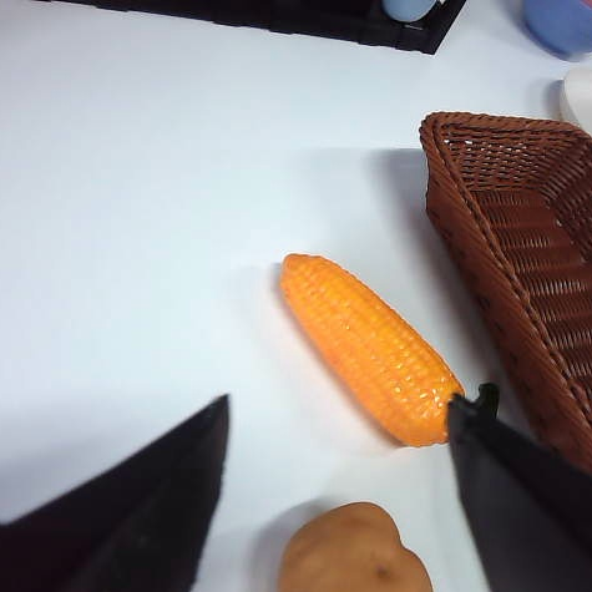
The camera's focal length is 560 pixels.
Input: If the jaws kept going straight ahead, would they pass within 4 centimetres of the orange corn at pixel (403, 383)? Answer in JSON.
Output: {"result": false}
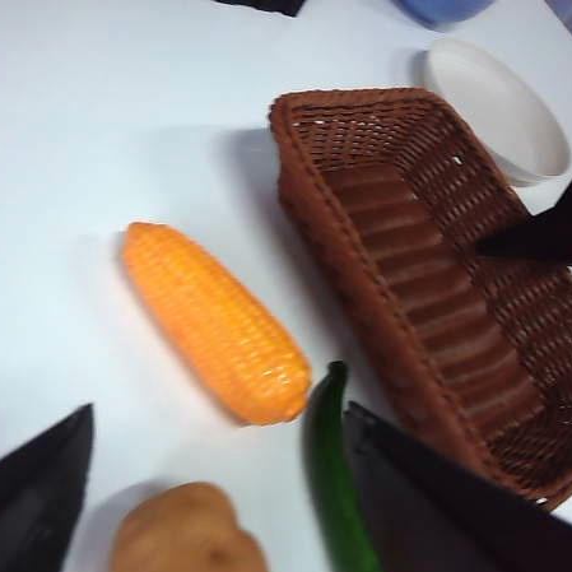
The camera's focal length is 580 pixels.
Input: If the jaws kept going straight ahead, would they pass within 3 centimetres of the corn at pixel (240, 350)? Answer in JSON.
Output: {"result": false}
